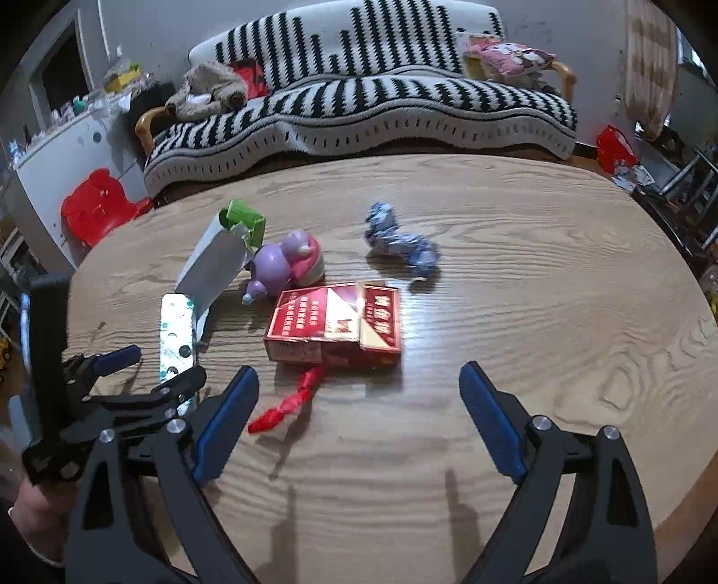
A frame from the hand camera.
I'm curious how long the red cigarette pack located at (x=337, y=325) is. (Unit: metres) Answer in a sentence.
The longest side of the red cigarette pack located at (x=337, y=325) is approximately 0.090 metres.

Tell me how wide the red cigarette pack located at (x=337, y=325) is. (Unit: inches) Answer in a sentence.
Width-wise, the red cigarette pack located at (x=337, y=325) comes in at 2.3 inches.

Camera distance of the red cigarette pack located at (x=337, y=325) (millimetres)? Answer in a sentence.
The distance between the lens and the red cigarette pack located at (x=337, y=325) is 178 millimetres.

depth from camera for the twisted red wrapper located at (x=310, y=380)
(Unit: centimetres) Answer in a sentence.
The twisted red wrapper located at (x=310, y=380) has a depth from the camera of 17.7 centimetres.

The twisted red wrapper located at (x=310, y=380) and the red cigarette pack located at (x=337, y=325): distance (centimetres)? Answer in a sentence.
The direct distance between the twisted red wrapper located at (x=310, y=380) and the red cigarette pack located at (x=337, y=325) works out to 4.2 centimetres.

